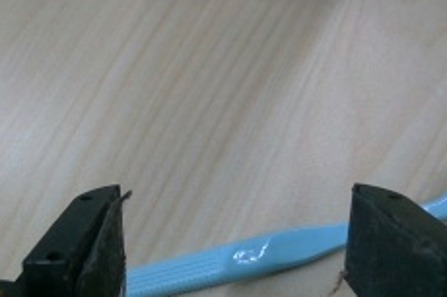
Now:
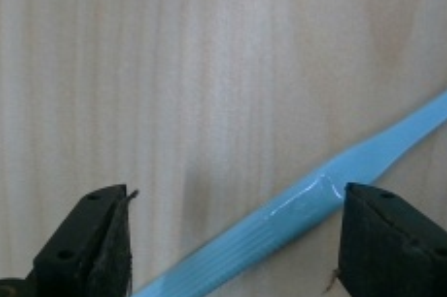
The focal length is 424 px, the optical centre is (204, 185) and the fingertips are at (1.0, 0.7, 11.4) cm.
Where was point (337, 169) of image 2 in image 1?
[284, 239]
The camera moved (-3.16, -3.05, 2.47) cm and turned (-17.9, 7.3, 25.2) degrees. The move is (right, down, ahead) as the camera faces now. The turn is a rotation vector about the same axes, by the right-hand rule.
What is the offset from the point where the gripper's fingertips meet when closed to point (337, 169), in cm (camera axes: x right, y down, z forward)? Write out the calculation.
Match in image 1: (284, 239)
Lens distortion: small
Without the rotation = (284, 239) rotated by (17.9, -7.3, -25.2) degrees = (218, 82)
Shift in x = 218 - 337 = -119 px
Pixels from centre = 218 - 204 = 14 px
Depth = (focal length · move right - pixels from centre · move ahead) / shift = (424 · (-3.16) - 14 · 2.47) / (-119) = (-1339.84 - 34.58) / (-119) = -1374.42 / (-119) = 11.5 cm
Right of the camera = (x - centre x) · depth / focal length = (337 - 204) · 11.5 / 424 = 3.6 cm
Down from the camera = (y - centre y) · depth / focal length = (169 - 185) · 11.5 / 424 = -0.4 cm
From the fingertips = (right, down, depth) - fingertips = (3.6, -0.4, 11.5) - (1.0, 0.7, 11.4) = (2.6, -1.1, 0.1) cm
Would closing now pinch that exact spot? maybe
